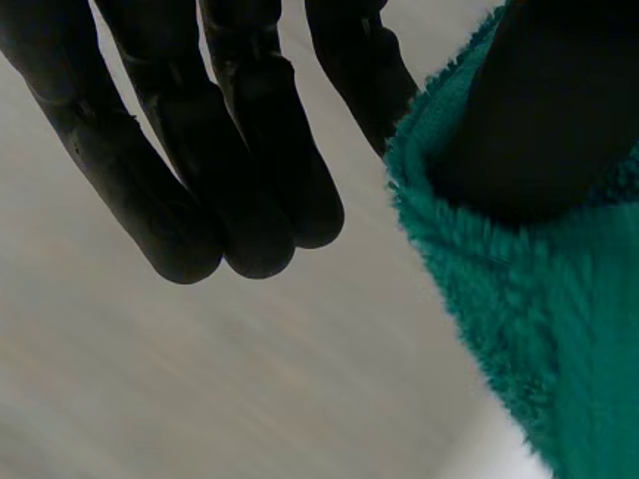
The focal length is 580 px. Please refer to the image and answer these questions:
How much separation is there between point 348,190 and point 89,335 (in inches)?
10.76

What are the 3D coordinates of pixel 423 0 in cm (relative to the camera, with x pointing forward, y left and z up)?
(56.2, -9.8, 22.5)

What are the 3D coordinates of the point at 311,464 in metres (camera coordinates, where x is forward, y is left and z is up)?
(0.538, 0.008, -0.216)

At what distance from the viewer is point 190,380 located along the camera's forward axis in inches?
20.59

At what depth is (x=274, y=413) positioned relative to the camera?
0.535 m

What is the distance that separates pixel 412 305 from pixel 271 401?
0.166 meters

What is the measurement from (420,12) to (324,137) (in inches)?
5.81

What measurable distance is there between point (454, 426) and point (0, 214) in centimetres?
46.4

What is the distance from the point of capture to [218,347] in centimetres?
53.0

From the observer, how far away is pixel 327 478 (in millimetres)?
540

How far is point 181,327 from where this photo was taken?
524 mm

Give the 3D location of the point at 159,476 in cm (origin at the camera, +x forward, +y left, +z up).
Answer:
(51.2, 14.6, -21.6)

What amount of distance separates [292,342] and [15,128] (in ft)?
1.002

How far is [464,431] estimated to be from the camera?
569 millimetres

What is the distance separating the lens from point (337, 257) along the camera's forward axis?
560 mm

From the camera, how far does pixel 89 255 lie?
0.509 m

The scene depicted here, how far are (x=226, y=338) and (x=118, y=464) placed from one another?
148 mm

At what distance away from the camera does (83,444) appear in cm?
50.1
